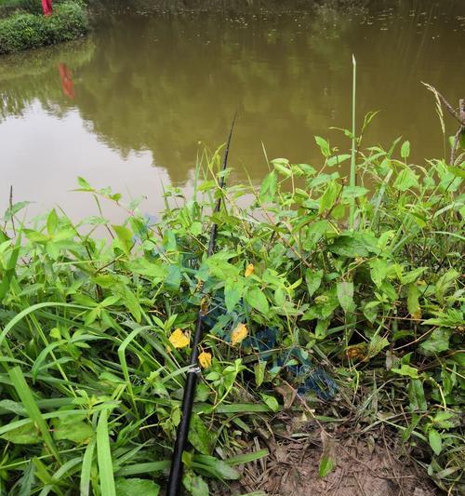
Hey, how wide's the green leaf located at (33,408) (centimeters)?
2.1 cm
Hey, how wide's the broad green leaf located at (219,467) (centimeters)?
3.6 cm
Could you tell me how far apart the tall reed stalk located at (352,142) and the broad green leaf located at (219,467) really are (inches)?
38.8 in
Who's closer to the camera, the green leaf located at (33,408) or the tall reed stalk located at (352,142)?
the green leaf
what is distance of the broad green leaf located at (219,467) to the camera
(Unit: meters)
1.283 m
